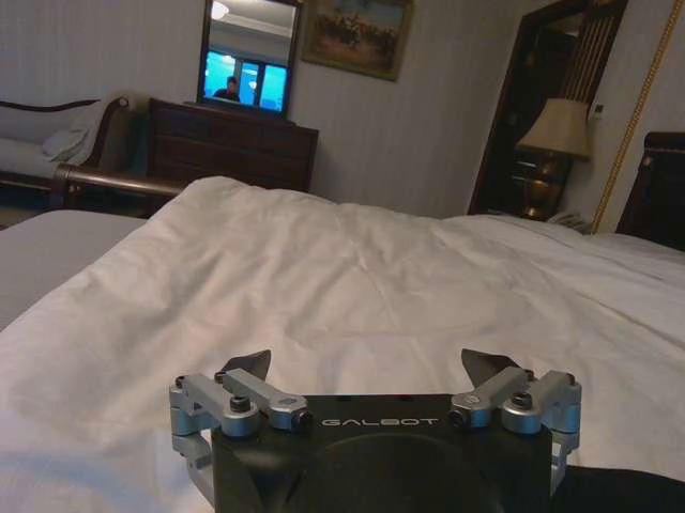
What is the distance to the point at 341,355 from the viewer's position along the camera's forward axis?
0.508 m

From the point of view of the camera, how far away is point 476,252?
1201mm

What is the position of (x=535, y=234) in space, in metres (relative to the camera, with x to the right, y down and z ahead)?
(0.629, -0.091, 1.390)

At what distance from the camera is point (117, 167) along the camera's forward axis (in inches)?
110.13

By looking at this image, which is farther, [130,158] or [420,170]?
[420,170]

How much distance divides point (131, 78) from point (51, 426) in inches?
132.89

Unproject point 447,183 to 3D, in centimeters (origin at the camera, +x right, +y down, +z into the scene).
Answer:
(91.2, -69.9, 374.4)

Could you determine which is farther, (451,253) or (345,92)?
(345,92)

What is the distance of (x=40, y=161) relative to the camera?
2505 millimetres

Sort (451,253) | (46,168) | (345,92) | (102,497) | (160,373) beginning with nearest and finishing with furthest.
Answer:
(102,497)
(160,373)
(451,253)
(46,168)
(345,92)

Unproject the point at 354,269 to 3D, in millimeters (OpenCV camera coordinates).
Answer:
(20, 15, 841)

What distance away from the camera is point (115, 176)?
61.55 inches

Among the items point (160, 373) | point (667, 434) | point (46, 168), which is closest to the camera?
point (160, 373)

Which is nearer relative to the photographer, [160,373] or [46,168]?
[160,373]

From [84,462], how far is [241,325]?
0.276 meters

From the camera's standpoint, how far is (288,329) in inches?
21.50

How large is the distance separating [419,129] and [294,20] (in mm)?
1280

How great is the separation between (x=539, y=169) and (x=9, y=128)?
3551 mm

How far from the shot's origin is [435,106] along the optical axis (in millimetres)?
3514

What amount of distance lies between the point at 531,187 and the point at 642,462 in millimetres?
2349

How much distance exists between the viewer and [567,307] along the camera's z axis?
2.932 ft

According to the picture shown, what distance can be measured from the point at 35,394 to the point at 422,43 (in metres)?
3.647

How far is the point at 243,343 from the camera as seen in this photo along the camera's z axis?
51.3 cm
